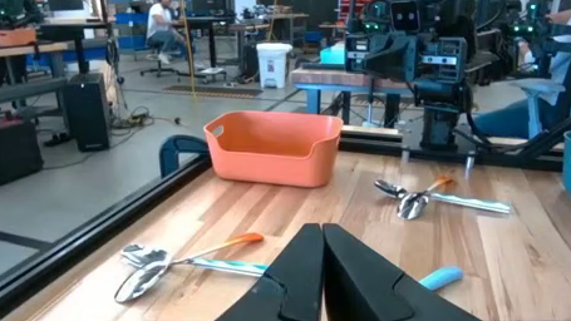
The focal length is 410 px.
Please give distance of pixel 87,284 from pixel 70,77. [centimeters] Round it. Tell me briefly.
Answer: The estimated distance from pixel 70,77 to pixel 87,284 is 373 cm.
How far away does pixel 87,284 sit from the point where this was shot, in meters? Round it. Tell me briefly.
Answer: The range from the camera to pixel 87,284 is 0.39 m.
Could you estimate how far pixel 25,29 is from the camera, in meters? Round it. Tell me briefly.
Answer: Relative to the camera, pixel 25,29 sits at a depth of 3.25 m.
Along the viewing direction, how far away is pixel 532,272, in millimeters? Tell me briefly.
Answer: In camera coordinates, pixel 532,272 has a depth of 402 mm.
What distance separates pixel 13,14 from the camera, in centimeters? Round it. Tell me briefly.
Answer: From the viewpoint of this photo, pixel 13,14 is 339 cm away.
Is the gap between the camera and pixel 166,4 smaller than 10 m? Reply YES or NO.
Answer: YES.
